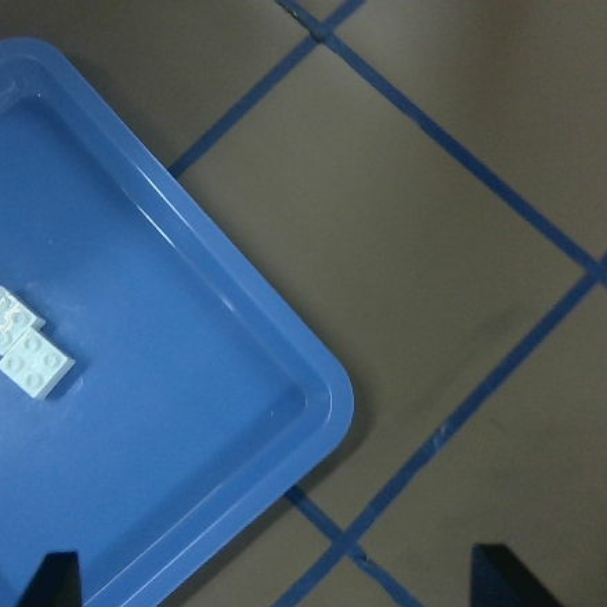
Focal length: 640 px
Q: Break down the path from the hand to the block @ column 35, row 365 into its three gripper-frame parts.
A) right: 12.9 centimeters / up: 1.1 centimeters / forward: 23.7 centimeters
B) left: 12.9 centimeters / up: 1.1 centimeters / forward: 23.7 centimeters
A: B) left: 12.9 centimeters / up: 1.1 centimeters / forward: 23.7 centimeters
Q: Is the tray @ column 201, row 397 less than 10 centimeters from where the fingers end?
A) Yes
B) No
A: B) No
